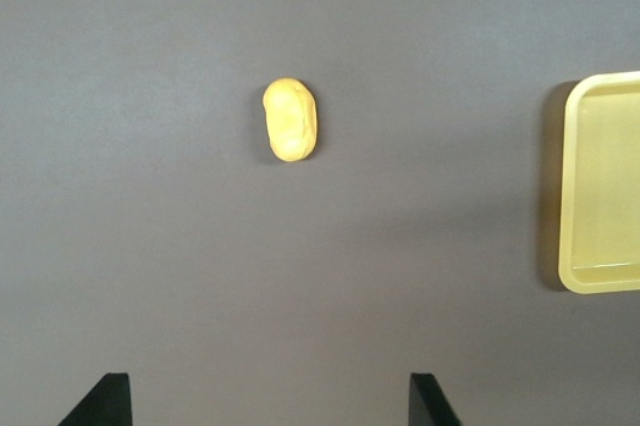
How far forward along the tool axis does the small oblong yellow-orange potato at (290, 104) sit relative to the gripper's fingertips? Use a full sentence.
The small oblong yellow-orange potato at (290, 104) lies ahead of the gripper tips, along the gripper axis, by 0.363 m.
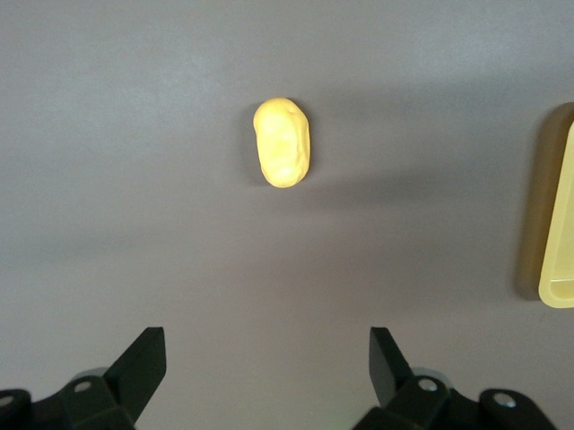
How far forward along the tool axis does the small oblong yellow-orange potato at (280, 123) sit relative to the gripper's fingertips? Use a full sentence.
The small oblong yellow-orange potato at (280, 123) lies ahead of the gripper tips, along the gripper axis, by 0.187 m.
